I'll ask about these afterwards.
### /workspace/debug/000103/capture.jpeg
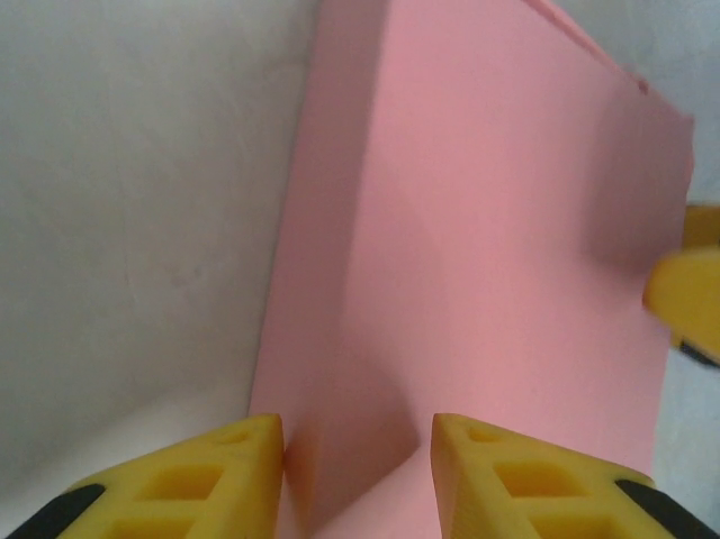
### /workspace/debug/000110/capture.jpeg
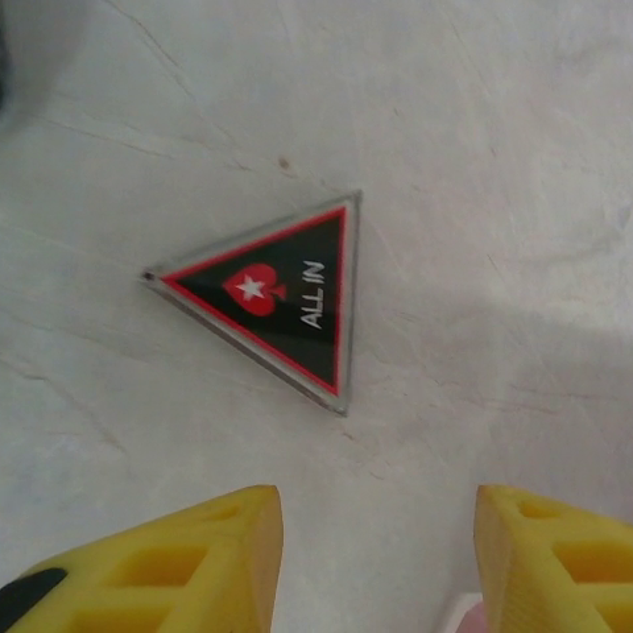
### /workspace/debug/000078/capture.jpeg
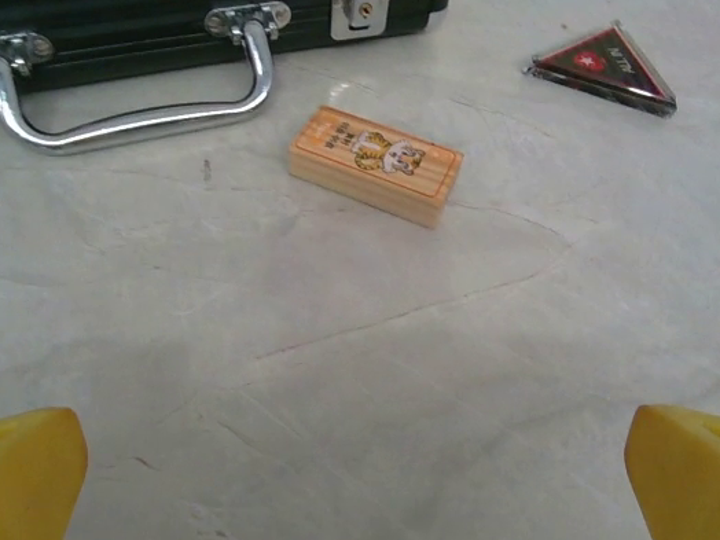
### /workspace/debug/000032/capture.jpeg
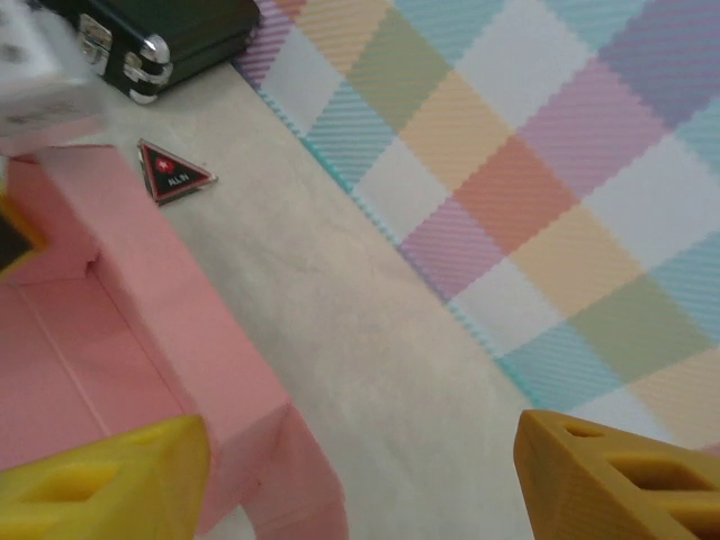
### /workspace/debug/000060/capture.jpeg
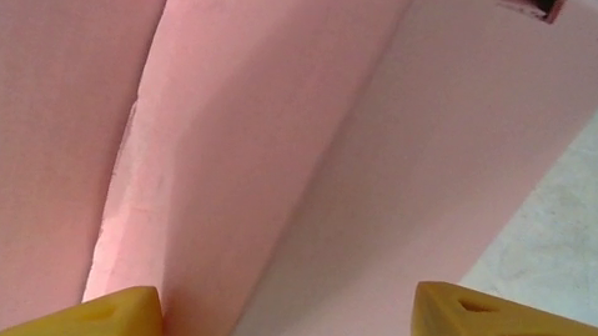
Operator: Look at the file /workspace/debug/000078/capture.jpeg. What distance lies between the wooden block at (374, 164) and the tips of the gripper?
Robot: 4.7 inches
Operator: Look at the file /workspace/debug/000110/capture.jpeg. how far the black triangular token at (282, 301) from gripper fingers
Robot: 2.9 inches
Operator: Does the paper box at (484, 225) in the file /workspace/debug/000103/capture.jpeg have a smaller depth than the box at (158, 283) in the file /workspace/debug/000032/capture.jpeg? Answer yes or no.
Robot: yes
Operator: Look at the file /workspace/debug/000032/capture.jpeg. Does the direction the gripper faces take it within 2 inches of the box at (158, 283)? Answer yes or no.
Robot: no
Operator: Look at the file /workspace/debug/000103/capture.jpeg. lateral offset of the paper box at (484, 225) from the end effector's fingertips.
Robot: right 1.2 inches
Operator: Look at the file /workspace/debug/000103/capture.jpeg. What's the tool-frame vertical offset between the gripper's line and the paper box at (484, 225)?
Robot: up 1.4 inches
